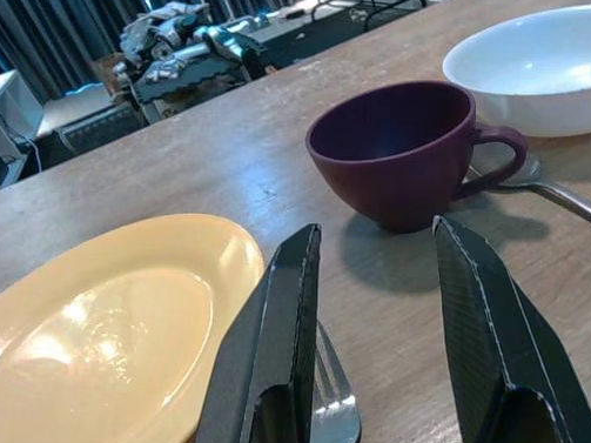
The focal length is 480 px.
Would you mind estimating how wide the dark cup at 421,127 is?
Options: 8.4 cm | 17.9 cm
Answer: 8.4 cm
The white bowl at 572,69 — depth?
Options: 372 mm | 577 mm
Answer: 372 mm
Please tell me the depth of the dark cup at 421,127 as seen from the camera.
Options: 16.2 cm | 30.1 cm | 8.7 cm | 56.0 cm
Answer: 30.1 cm
